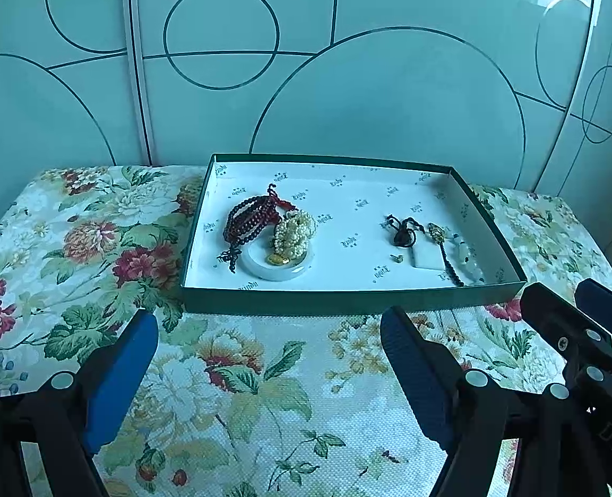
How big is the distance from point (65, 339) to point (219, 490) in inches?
7.01

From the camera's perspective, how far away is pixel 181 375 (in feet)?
0.71

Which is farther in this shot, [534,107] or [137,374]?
[534,107]

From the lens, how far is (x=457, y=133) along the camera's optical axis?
0.45 m

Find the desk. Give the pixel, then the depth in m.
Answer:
[245,403], 0.210 m

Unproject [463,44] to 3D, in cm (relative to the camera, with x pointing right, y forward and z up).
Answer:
(23.0, 35.1, 27.6)

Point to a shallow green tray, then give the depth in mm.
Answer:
(346, 299), 254 mm

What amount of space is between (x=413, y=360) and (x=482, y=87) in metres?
0.47

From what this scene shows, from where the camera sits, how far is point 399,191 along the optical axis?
418 mm

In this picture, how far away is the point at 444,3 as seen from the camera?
0.31 m

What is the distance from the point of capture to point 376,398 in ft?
0.73

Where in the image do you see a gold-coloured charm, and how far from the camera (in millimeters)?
(437, 233), 355 millimeters

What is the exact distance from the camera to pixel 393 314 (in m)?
0.11

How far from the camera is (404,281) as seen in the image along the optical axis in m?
0.31

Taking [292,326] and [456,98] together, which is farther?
[456,98]

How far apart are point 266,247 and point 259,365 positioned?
124mm

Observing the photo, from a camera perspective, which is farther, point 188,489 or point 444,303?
point 444,303

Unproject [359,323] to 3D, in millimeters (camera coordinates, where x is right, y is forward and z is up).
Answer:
(46, 272, -64)

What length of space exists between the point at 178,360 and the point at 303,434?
109 millimetres

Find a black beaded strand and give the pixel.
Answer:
(450,265)

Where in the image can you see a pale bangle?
(274, 268)

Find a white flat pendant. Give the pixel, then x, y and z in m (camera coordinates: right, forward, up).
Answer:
(425, 258), at (0.128, 0.330, -0.012)

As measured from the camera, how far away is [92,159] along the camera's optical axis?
43.0 cm
